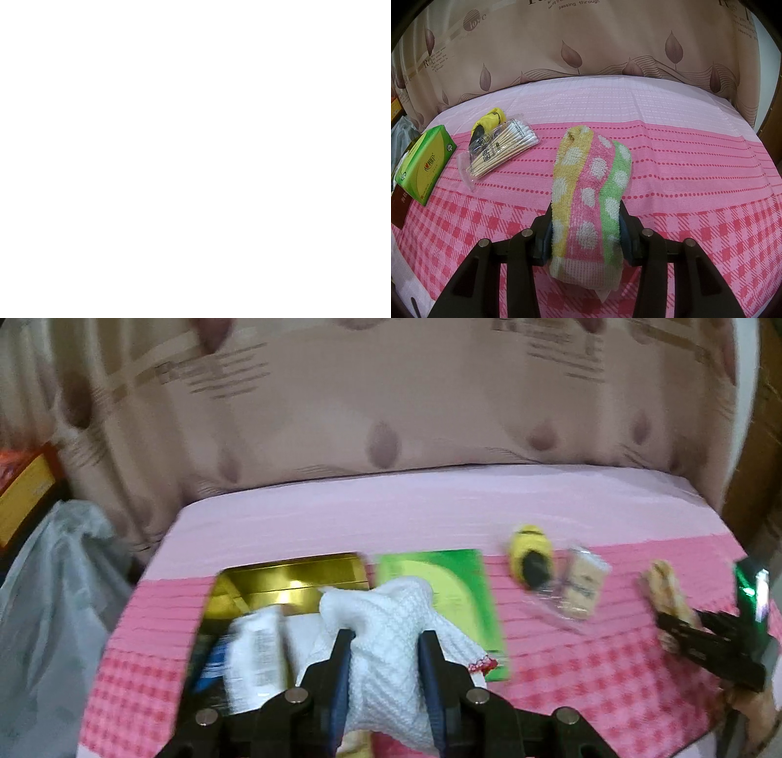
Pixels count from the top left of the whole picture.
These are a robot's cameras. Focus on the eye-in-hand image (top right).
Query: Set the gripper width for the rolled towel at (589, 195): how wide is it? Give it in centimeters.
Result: Roughly 4.3 centimeters.
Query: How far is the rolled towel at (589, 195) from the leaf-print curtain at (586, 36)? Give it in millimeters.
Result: 334 millimeters
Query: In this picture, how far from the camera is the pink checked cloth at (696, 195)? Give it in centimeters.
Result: It's about 11.9 centimeters away.
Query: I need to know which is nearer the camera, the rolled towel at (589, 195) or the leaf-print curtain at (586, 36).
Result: Going with the rolled towel.
